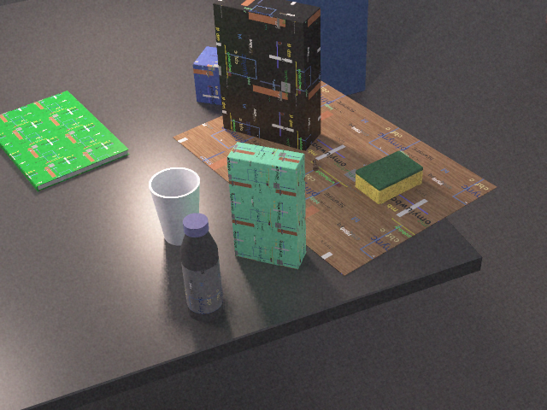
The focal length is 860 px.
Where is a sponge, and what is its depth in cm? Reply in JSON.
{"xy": [389, 177], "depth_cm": 125.5}
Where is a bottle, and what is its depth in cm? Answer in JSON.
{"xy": [201, 270], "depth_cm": 103.0}
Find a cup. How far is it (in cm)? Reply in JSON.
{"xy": [174, 205], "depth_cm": 114.6}
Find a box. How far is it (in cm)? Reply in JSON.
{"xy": [270, 69], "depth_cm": 130.7}
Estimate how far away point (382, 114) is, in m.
2.71
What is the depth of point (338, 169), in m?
1.33
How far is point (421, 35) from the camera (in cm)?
310.7
